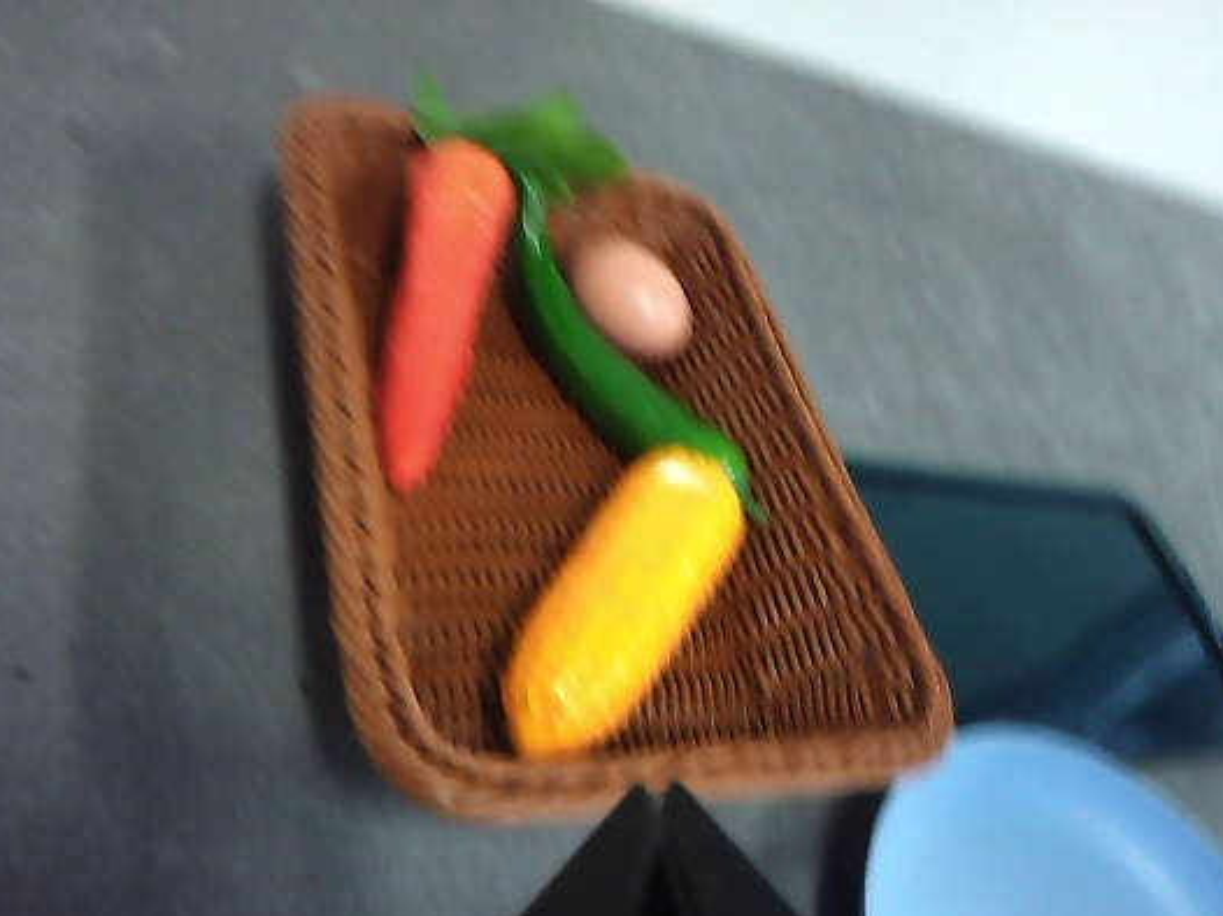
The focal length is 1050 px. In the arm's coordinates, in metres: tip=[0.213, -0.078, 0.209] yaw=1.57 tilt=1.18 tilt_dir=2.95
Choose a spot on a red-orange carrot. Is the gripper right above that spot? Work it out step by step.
Red-orange carrot: at (438, 301)
Spot straight below the gripper: below the picture
Gap right in the picture: about -0.034 m
Gap up in the picture: about 0.271 m
Picture right, in the arm's axes = (cos(yaw), sin(yaw)) = (cos(1.57), sin(1.57)) = (0.001, 1.000)
Picture up, in the arm's axes = (-sin(yaw), cos(yaw)) = (-1.000, 0.001)
Move = gap right * picture right + gap up * picture up = -0.034 * (0.001, 1.000) + 0.271 * (-1.000, 0.001) = (-0.271, -0.034) m
Target = tip + move = (0.213, -0.078) + (-0.271, -0.034) = (-0.058, -0.112) m
Length of the move = sqrt((-0.271)^2 + (-0.034)^2) = 0.273 m
Lined up (within 0.02 m)? 0.273 >= 0.02, so no
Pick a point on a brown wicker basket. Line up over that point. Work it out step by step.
Brown wicker basket: at (810, 633)
Spot straight below the gripper: below the picture
Gap right in the picture: about 0.124 m
Gap up in the picture: about 0.185 m
Picture right, in the arm's axes = (cos(yaw), sin(yaw)) = (cos(1.57), sin(1.57)) = (0.001, 1.000)
Picture up, in the arm's axes = (-sin(yaw), cos(yaw)) = (-1.000, 0.001)
Move = gap right * picture right + gap up * picture up = 0.124 * (0.001, 1.000) + 0.185 * (-1.000, 0.001) = (-0.185, 0.124) m
Target = tip + move = (0.213, -0.078) + (-0.185, 0.124) = (0.028, 0.046) m
Length of the move = sqrt((-0.185)^2 + 0.124^2) = 0.223 m
Already lined up (within 0.02 m)? 0.223 >= 0.02, so no
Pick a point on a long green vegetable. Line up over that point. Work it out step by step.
Long green vegetable: at (596, 384)
Spot straight below the gripper: below the picture
Gap right in the picture: about 0.035 m
Gap up in the picture: about 0.281 m
Picture right, in the arm's axes = (cos(yaw), sin(yaw)) = (cos(1.57), sin(1.57)) = (0.001, 1.000)
Picture up, in the arm's axes = (-sin(yaw), cos(yaw)) = (-1.000, 0.001)
Move = gap right * picture right + gap up * picture up = 0.035 * (0.001, 1.000) + 0.281 * (-1.000, 0.001) = (-0.281, 0.035) m
Target = tip + move = (0.213, -0.078) + (-0.281, 0.035) = (-0.068, -0.043) m
Length of the move = sqrt((-0.281)^2 + 0.035^2) = 0.283 m
Already lined up (within 0.02 m)? 0.283 >= 0.02, so no
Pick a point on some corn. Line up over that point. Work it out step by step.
Corn: at (624, 598)
Spot straight below the gripper: below the picture
Gap right in the picture: about 0.044 m
Gap up in the picture: about 0.158 m
Picture right, in the arm's axes = (cos(yaw), sin(yaw)) = (cos(1.57), sin(1.57)) = (0.001, 1.000)
Picture up, in the arm's axes = (-sin(yaw), cos(yaw)) = (-1.000, 0.001)
Move = gap right * picture right + gap up * picture up = 0.044 * (0.001, 1.000) + 0.158 * (-1.000, 0.001) = (-0.158, 0.044) m
Target = tip + move = (0.213, -0.078) + (-0.158, 0.044) = (0.055, -0.034) m
Length of the move = sqrt((-0.158)^2 + 0.044^2) = 0.164 m
Already lined up (within 0.02 m)? 0.164 >= 0.02, so no
